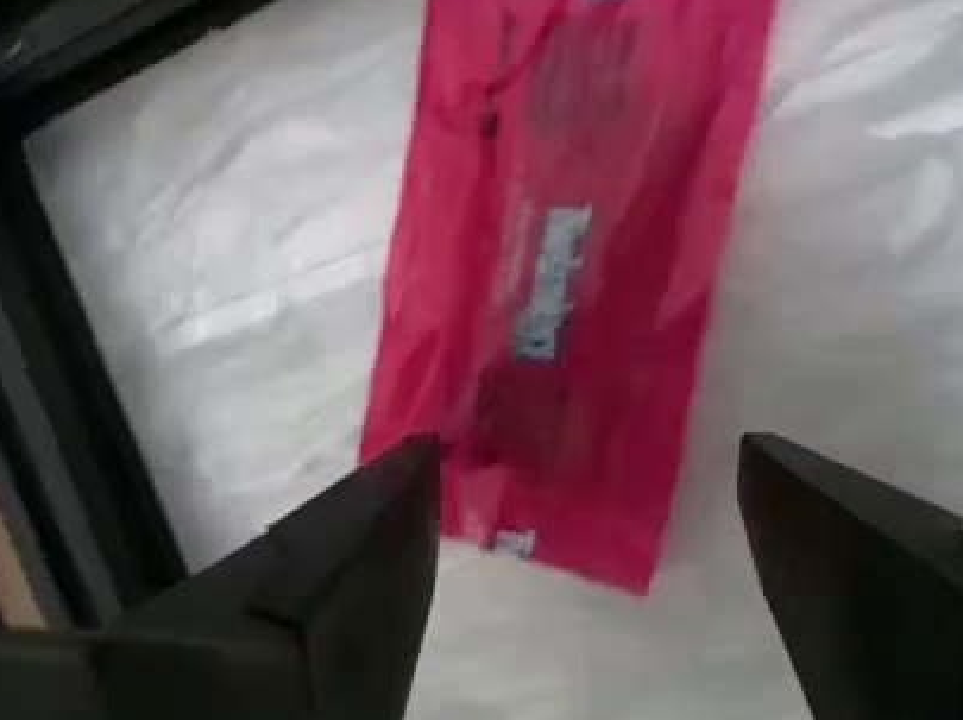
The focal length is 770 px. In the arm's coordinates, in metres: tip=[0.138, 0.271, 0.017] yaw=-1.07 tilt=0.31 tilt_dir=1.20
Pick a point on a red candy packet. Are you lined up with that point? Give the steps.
Red candy packet: pixel (576, 222)
Going straight down, the gripper lands at: (607, 448)
Gap right in the picture ~ -0.005 m
Gap up in the picture ~ 0.037 m
Picture right, in the arm's axes = (cos(yaw), sin(yaw)) = (cos(-1.07), sin(-1.07)) = (0.480, -0.877)
Picture up, in the arm's axes = (-sin(yaw), cos(yaw)) = (0.877, 0.480)
Move = gap right * picture right + gap up * picture up = -0.005 * (0.480, -0.877) + 0.037 * (0.877, 0.480) = (0.030, 0.022) m
New position = tip + move = (0.138, 0.271) + (0.030, 0.022) = (0.168, 0.293) m
Distance to move = sqrt(0.030**2 + 0.022**2) = 0.037 m
Lined up (within 0.02 m)? 0.037 >= 0.02, so no
